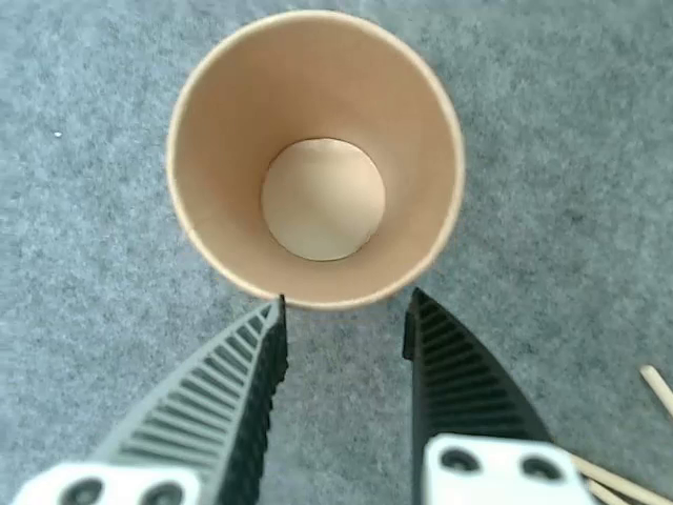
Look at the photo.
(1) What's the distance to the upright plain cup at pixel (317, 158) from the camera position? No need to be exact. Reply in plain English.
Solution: 8 inches from the camera.
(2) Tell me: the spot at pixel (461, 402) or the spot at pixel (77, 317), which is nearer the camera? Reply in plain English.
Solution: Pretty sure it's the spot at pixel (461, 402).
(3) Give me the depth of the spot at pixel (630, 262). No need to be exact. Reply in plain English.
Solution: 8 inches from the camera.
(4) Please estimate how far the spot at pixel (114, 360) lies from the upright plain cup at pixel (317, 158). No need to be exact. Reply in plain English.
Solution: Roughly 5 inches in a straight line.
